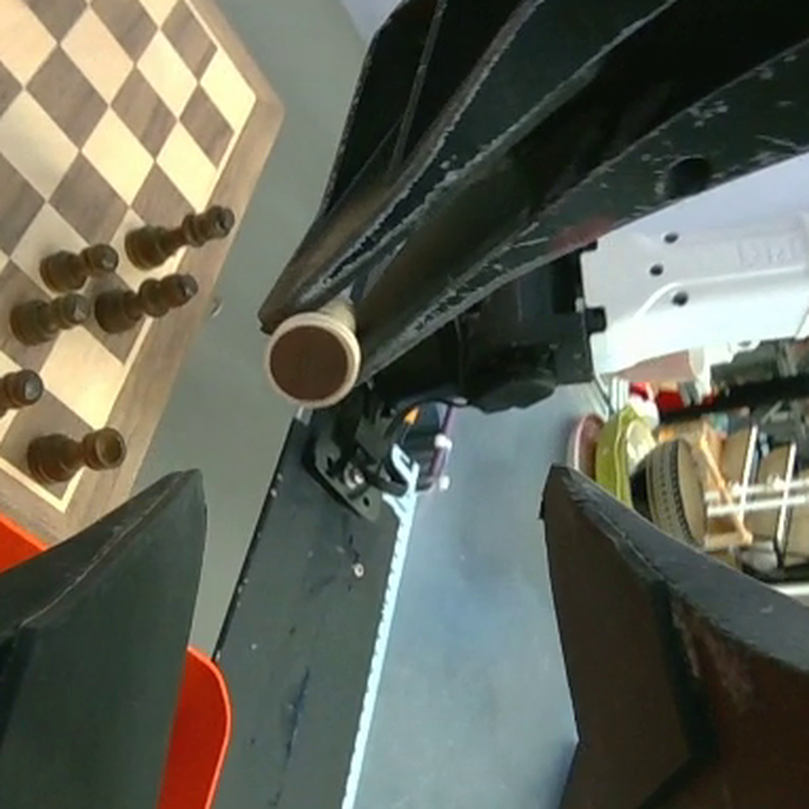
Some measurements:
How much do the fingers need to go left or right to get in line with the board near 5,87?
left: 0.132 metres
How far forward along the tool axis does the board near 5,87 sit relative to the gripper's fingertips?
0.188 metres
